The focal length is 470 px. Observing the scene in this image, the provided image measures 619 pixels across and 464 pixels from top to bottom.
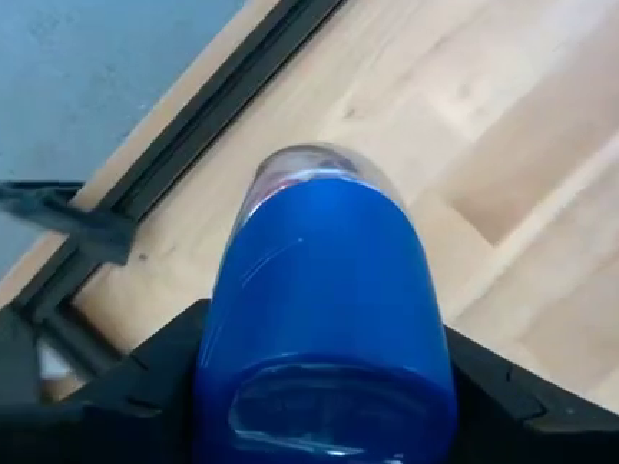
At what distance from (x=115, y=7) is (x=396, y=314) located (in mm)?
1184

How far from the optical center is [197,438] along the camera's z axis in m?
0.064

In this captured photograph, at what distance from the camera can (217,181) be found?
251 mm

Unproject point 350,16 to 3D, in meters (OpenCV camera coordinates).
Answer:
(0.020, -0.111, 0.243)

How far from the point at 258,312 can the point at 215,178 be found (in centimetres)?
19.7

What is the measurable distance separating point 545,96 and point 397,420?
233 millimetres

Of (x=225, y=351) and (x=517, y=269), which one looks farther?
(x=517, y=269)

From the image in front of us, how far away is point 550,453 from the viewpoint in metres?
0.052

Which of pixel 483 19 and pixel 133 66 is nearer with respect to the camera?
pixel 483 19

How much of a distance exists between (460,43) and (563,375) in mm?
183

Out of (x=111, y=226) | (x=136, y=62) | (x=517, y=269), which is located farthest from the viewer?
(x=136, y=62)

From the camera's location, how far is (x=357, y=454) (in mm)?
63

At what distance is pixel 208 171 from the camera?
0.250 meters

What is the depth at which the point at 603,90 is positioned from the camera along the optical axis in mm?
245

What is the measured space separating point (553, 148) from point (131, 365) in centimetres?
24.3

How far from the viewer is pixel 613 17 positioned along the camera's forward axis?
0.242 meters

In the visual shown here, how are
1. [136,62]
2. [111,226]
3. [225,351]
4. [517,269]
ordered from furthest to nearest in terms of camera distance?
[136,62]
[517,269]
[111,226]
[225,351]

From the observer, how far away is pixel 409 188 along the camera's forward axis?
0.821 feet

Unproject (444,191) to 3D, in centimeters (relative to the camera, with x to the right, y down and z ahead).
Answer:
(7.0, -2.1, 25.0)

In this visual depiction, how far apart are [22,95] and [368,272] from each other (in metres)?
1.241

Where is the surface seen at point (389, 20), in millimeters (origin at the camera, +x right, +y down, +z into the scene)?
(40, -108, 243)

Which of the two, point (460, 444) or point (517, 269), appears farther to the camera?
point (517, 269)

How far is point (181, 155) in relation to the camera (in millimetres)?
236
